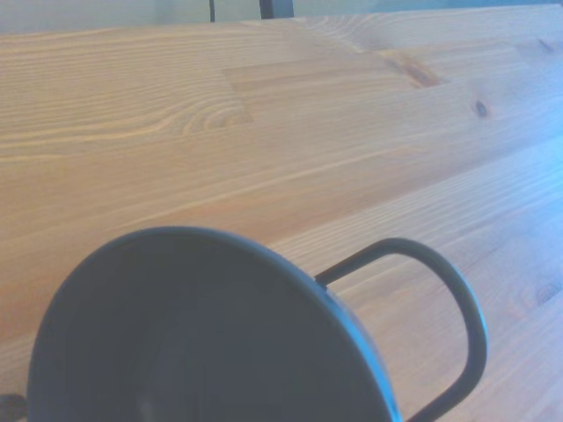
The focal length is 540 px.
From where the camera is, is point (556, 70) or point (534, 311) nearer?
point (534, 311)

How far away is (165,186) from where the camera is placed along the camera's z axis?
29.1 cm

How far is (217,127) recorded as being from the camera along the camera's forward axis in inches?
12.96

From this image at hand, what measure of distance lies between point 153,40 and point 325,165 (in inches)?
5.36

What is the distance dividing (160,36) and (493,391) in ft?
0.966

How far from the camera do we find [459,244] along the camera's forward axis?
1.173 ft

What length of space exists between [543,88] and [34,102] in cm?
45.1

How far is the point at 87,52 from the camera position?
0.321m

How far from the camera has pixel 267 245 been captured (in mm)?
297

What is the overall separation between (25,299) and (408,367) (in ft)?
0.627

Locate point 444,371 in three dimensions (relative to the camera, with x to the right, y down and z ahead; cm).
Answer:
(9.0, 8.6, 29.8)

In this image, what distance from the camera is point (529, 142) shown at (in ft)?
1.506

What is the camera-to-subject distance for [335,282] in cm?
30.1

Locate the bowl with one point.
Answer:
(193, 334)

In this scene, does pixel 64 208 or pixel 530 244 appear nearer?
pixel 64 208

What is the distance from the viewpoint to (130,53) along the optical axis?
1.096 ft

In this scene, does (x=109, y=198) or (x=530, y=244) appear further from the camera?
(x=530, y=244)

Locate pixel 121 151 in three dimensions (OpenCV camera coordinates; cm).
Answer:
(-8.5, -3.4, 29.3)
